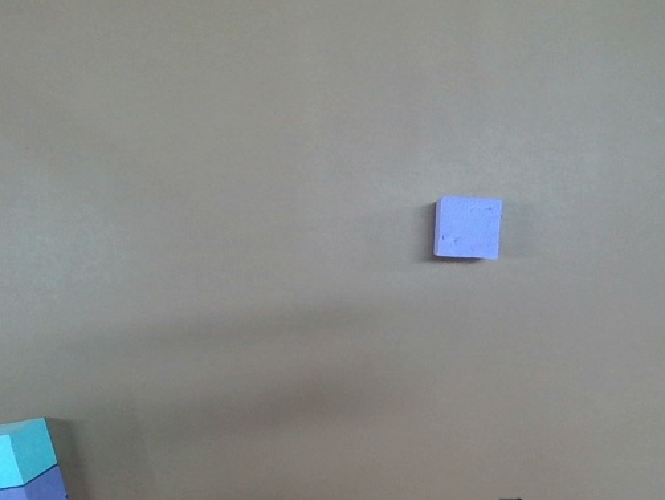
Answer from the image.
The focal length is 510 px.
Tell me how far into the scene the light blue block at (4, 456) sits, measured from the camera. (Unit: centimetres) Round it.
54 centimetres.
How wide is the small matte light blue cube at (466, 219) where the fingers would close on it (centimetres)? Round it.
6 centimetres.
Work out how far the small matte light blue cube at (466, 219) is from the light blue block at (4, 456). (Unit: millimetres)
543 millimetres.
